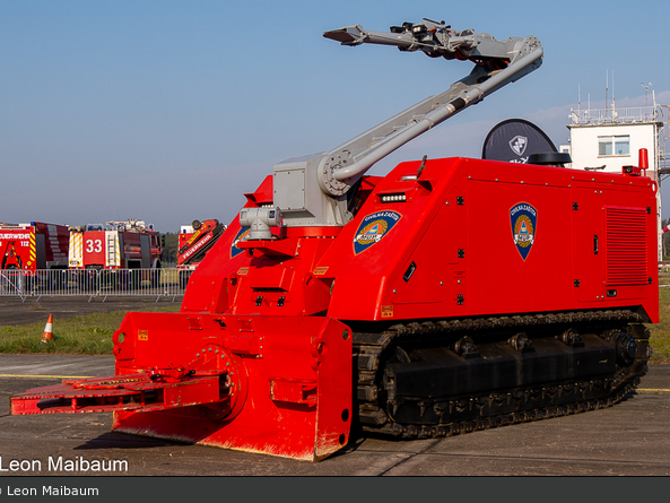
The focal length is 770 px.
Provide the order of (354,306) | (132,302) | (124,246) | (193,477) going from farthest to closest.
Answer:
(124,246), (132,302), (354,306), (193,477)

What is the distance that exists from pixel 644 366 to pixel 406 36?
17.5 ft

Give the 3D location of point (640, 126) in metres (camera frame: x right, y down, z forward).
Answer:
(20.22, -8.31, 51.17)

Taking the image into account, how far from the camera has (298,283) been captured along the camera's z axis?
7961 millimetres

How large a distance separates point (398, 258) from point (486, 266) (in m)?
1.40

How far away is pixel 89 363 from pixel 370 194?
7801 millimetres

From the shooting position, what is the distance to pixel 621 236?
33.3ft

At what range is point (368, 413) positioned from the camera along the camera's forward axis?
721 centimetres

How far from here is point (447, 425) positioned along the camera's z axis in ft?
25.6

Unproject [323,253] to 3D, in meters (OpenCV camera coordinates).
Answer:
(-0.12, 0.02, 8.20)

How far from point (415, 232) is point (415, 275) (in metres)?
0.42

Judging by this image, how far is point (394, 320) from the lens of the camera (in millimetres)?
7422

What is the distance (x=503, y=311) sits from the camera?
27.7ft

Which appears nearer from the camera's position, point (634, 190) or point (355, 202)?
point (355, 202)

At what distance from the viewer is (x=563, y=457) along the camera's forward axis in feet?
22.5

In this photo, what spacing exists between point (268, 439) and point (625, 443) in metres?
3.42

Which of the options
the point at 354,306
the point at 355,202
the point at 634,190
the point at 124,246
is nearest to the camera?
the point at 354,306

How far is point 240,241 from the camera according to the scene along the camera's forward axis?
8570mm

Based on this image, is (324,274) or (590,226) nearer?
(324,274)

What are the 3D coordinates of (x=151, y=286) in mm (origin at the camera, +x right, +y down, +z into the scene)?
(-7511, 1438, 31666)

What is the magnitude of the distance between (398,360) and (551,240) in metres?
2.80

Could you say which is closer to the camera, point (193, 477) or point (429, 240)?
point (193, 477)

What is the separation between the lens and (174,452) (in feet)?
23.8
